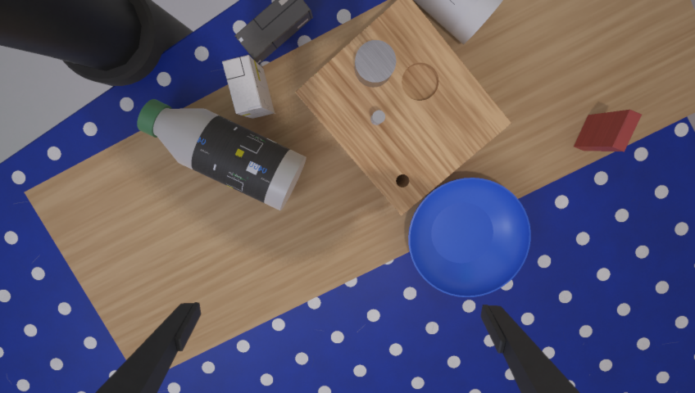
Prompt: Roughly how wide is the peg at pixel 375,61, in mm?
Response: 29 millimetres.

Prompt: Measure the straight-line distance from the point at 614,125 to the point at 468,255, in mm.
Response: 162 millimetres.

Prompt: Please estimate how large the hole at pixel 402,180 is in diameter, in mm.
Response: 11 millimetres.

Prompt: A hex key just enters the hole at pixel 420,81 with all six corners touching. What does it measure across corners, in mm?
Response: 29 millimetres.

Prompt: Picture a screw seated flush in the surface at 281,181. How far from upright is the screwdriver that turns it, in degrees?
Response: 3 deg.

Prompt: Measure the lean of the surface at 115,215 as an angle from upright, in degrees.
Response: 90 deg.

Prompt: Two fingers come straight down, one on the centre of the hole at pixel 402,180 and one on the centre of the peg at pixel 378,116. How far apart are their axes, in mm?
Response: 53 millimetres.

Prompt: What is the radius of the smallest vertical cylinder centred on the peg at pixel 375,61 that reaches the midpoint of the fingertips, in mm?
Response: 120 millimetres.

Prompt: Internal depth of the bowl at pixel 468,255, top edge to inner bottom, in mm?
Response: 23 millimetres.

